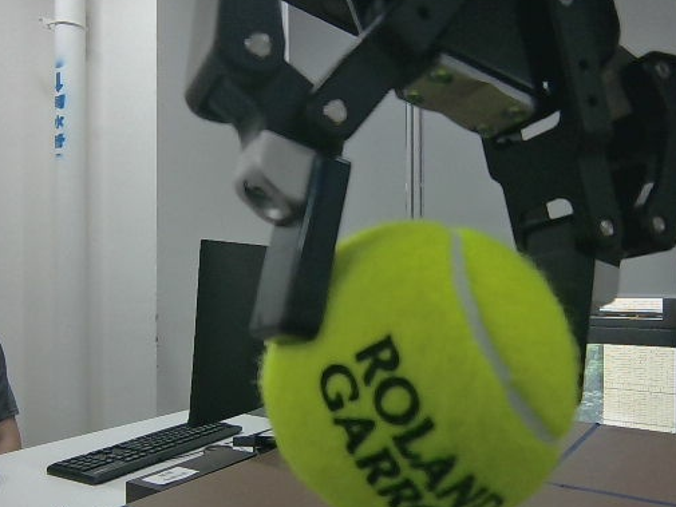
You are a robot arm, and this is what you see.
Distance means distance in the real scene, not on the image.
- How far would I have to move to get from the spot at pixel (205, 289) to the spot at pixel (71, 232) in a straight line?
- 1.65 meters
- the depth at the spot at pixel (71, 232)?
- 2.44 meters
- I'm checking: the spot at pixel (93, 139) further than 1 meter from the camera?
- Yes
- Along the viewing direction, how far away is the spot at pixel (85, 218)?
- 2.49 meters
